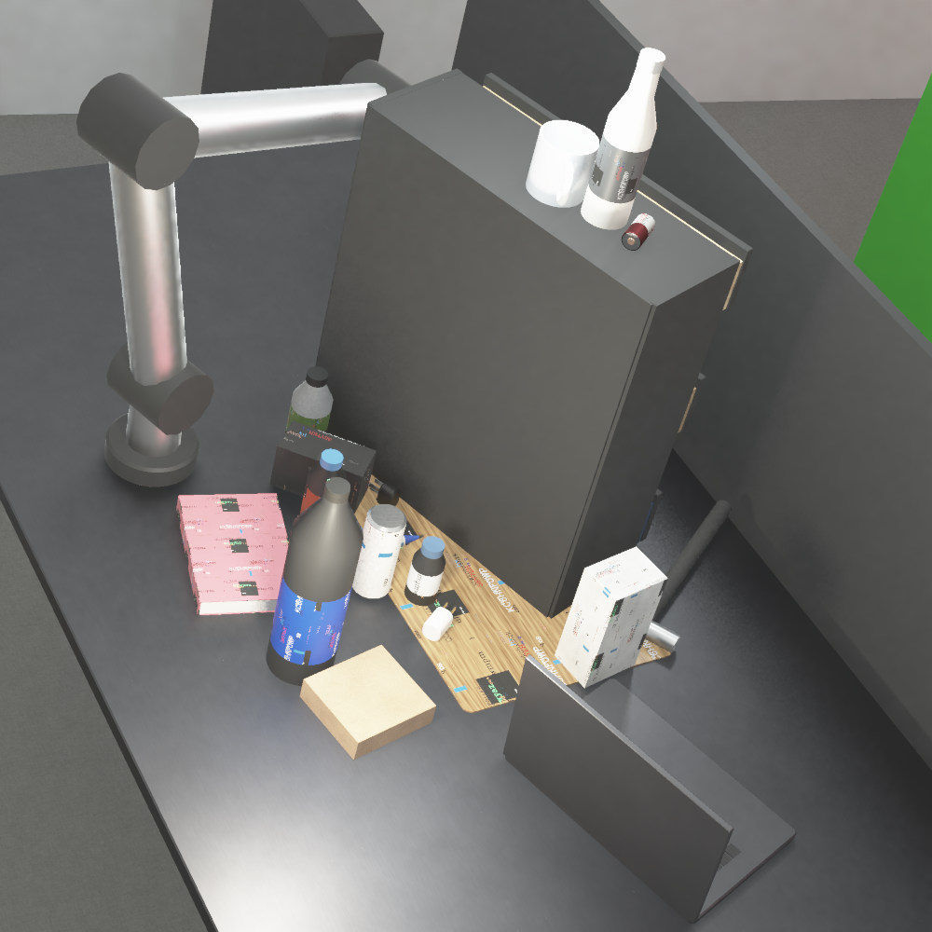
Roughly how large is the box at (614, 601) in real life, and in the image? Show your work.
True span ~ 20.0 cm
Opposite edges: (582, 686), (636, 547)
Span in the image = sqrt((636 - 582)**2 + (686 - 547)**2) = 149 px
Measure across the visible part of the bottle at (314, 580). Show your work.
True span ~ 8.6 cm
Opposite edges: (282, 573), (350, 588)
Span in the image = sqrt((350 - 282)**2 + (588 - 573)**2) = 70 px
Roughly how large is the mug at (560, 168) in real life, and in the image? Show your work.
True span ~ 11.1 cm
Opposite edges: (550, 205), (574, 122)
Span in the image = sqrt((574 - 550)**2 + (205 - 122)**2) = 86 px
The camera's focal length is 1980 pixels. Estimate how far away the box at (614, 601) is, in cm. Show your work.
Depth = focal length * true span / span in the image = 1980 * 20.0 / 149 = 265.8 cm
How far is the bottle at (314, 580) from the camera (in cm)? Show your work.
Depth = focal length * true span / span in the image = 1980 * 8.6 / 70 = 243.3 cm
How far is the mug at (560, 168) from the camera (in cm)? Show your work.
Depth = focal length * true span / span in the image = 1980 * 11.1 / 86 = 255.6 cm
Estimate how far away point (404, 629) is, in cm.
262.8
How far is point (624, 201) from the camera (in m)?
2.417
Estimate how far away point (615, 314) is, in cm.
238.6
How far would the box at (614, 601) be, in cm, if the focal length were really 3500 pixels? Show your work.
Depth = focal length * true span / span in the image = 3500 * 20.0 / 149 = 469.8 cm
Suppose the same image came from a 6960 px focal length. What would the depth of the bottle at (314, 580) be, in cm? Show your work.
Depth = focal length * true span / span in the image = 6960 * 8.6 / 70 = 855.1 cm
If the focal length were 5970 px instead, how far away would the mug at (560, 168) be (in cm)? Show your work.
Depth = focal length * true span / span in the image = 5970 * 11.1 / 86 = 770.5 cm
